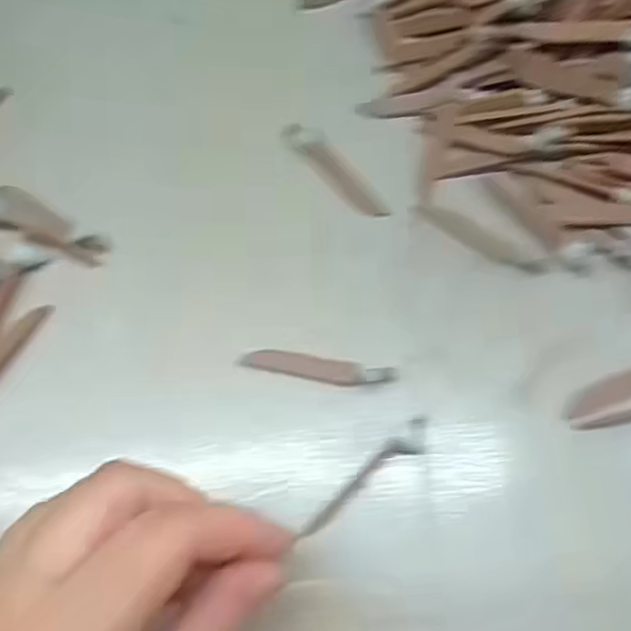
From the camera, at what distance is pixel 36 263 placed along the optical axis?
27.2cm

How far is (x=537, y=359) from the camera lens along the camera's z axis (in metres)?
0.260

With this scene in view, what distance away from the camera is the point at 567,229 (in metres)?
0.274

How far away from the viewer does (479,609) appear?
0.229 meters

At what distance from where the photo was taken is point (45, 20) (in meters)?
0.331

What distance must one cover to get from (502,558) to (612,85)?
19.6 cm

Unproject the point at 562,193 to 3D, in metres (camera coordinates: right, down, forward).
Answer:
(0.104, -0.052, 0.277)

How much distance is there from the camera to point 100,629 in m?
0.155

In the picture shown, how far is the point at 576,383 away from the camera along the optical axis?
256 mm

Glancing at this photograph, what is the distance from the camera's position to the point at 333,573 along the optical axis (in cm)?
23.2

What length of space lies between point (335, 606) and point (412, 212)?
158mm

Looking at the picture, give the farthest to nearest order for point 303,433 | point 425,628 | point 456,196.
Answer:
1. point 456,196
2. point 303,433
3. point 425,628

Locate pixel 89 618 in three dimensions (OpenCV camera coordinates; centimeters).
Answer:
(-5.4, 7.2, 15.6)

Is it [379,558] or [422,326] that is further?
[422,326]

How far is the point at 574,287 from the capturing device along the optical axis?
10.57 inches

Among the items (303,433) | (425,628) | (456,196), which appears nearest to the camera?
(425,628)

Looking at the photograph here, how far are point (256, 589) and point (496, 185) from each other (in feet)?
0.625

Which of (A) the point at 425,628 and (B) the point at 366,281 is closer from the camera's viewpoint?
(A) the point at 425,628

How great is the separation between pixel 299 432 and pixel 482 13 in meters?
0.202

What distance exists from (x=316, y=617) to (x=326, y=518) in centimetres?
3.3

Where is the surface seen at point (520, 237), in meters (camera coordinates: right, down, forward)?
(0.086, -0.033, 0.274)

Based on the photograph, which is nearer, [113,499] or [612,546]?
[113,499]

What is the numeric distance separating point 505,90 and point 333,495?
0.629 ft
